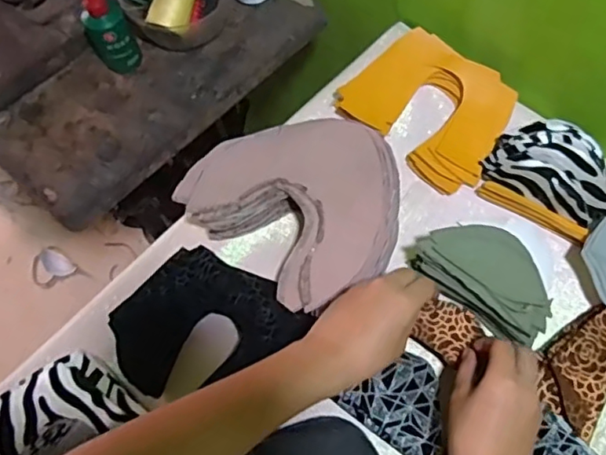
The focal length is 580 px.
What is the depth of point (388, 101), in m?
0.600
